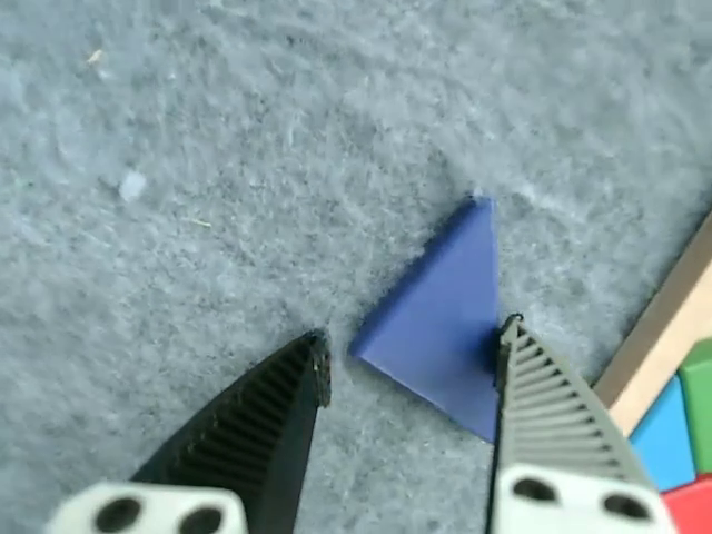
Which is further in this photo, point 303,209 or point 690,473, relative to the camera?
point 690,473

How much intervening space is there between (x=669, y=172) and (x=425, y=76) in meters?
0.062

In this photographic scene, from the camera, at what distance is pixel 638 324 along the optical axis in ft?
0.418

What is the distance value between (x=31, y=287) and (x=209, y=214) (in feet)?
0.143

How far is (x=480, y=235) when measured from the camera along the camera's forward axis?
109 mm

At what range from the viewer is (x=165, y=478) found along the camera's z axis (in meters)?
0.079

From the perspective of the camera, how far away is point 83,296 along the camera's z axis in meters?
0.115

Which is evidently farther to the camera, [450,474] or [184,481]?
[450,474]

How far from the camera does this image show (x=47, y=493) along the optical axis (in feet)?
0.430

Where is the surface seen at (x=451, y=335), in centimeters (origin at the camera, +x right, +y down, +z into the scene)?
(2.2, 1.6, 11.6)

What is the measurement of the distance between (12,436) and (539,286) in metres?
0.136

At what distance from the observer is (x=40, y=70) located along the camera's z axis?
0.100 metres

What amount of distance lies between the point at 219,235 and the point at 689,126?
110mm

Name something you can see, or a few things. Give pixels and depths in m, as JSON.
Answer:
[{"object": "dark blue triangle", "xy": [444, 323], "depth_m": 0.115}, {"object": "tray", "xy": [656, 335], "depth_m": 0.122}]

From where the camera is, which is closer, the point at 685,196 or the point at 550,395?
the point at 550,395

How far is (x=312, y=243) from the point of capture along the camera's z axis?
0.379 feet

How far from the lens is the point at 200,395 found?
12.6 centimetres

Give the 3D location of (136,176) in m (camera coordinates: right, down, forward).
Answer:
(-0.047, -0.020, 0.108)
